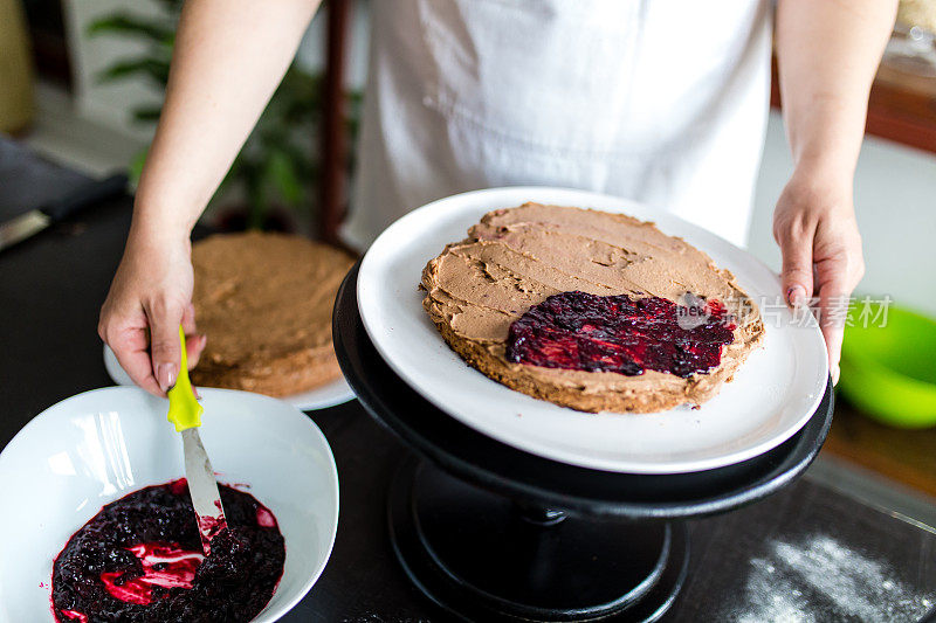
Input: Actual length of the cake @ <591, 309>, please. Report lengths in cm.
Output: ~21.9 centimeters
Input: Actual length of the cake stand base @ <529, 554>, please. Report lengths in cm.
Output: ~20.0 centimeters
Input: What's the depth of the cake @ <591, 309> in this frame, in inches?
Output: ~27.3 inches
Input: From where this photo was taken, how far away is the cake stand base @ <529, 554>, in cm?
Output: ~73.1 centimeters
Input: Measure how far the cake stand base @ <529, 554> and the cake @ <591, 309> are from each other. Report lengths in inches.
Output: ~6.9 inches
